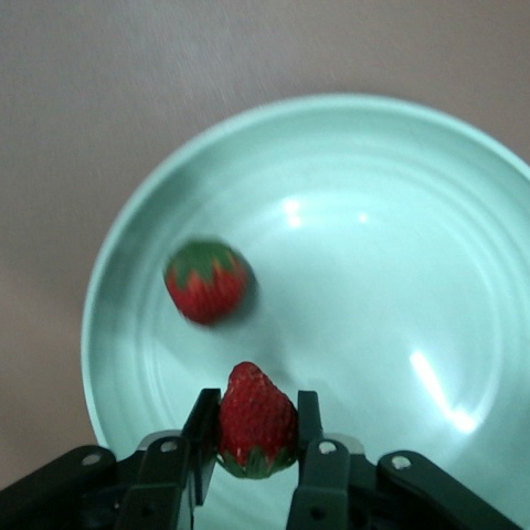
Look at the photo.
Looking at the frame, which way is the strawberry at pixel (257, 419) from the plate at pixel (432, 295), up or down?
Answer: Down
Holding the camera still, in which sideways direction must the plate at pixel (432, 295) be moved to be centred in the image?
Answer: Left
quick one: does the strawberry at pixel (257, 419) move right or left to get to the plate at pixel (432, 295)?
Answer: Right
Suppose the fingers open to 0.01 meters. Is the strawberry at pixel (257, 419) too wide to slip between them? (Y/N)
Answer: Y
